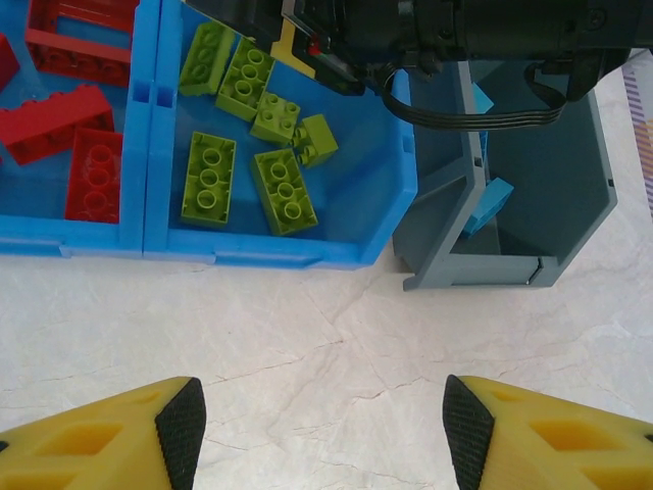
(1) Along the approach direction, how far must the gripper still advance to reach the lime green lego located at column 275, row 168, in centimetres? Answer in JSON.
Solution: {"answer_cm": 23.8}
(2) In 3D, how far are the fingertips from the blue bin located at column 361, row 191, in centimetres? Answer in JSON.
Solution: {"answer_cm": 20.9}
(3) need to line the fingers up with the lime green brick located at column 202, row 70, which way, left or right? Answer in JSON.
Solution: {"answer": "left"}
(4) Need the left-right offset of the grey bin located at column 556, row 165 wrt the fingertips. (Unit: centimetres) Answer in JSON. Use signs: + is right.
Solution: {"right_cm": 21.1}
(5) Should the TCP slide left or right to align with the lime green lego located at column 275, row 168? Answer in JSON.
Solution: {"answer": "left"}
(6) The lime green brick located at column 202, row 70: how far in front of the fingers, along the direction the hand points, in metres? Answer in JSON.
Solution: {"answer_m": 0.262}
